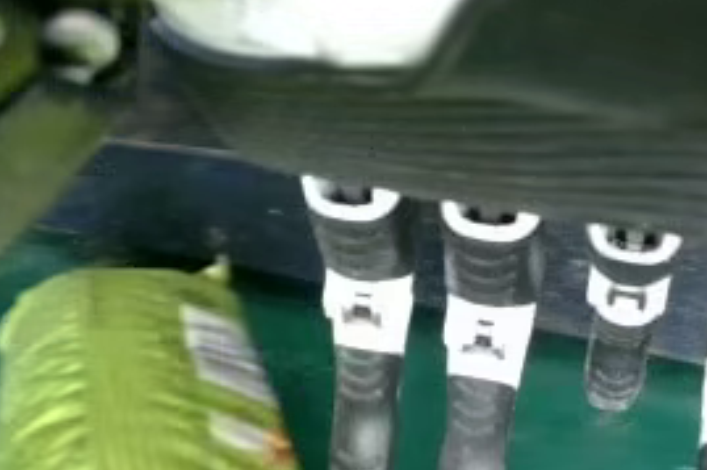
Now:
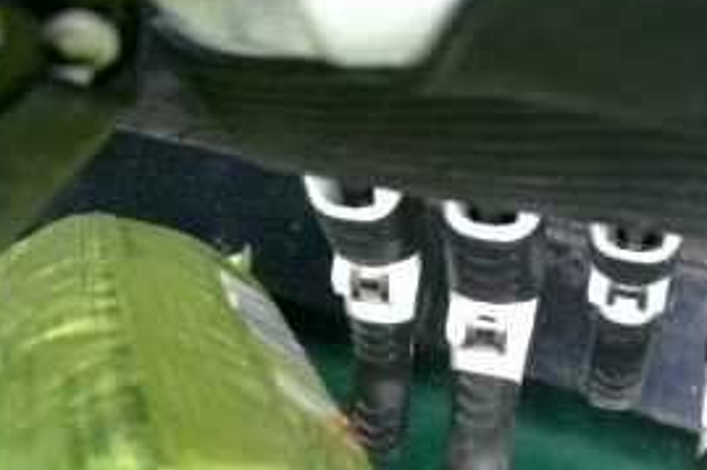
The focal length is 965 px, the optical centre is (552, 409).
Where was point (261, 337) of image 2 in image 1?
[212, 378]
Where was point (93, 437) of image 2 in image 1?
out of view
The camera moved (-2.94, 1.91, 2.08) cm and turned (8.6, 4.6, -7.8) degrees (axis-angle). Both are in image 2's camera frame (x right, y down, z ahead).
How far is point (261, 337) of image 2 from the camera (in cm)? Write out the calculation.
Same point in image 1: (212, 378)
Lens distortion: too large to triangulate
Depth ≈ 12.7 cm
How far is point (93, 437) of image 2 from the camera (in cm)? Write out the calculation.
Same point in image 1: out of view, so can't triangulate
Depth ≈ 8.0 cm
